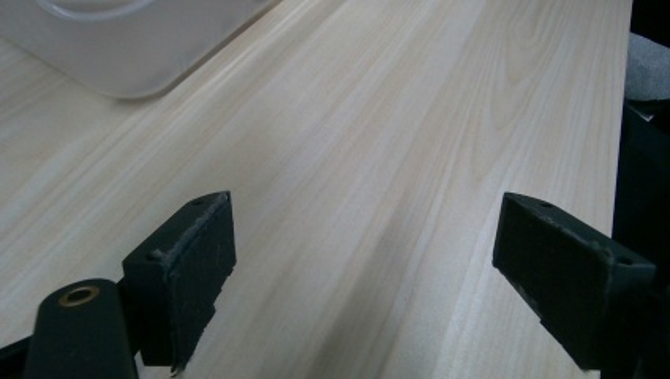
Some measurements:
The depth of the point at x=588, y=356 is 0.066 m.
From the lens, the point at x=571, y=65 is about 0.229 m away.
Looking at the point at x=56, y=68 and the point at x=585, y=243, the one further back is the point at x=56, y=68.
